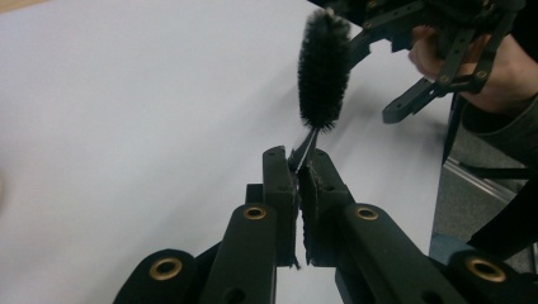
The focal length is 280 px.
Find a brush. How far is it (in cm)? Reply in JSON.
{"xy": [324, 67], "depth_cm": 7.5}
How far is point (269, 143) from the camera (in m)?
0.284
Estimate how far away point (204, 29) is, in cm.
37.3
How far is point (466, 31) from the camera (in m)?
0.210
